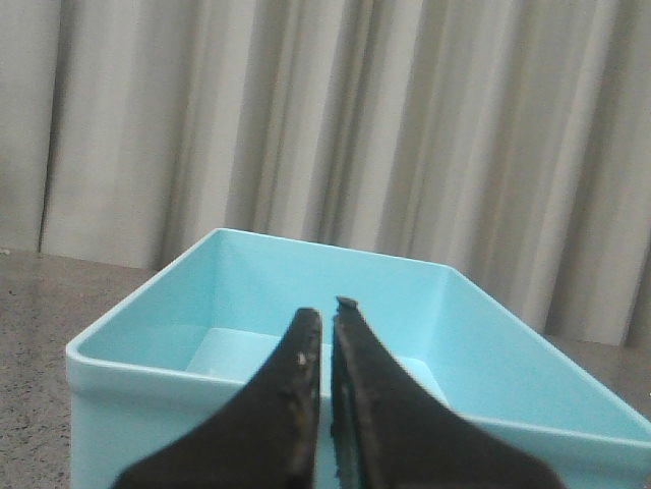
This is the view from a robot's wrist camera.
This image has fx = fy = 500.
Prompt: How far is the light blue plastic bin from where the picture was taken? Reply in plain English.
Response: As far as I can tell, the light blue plastic bin is 329 millimetres from the camera.

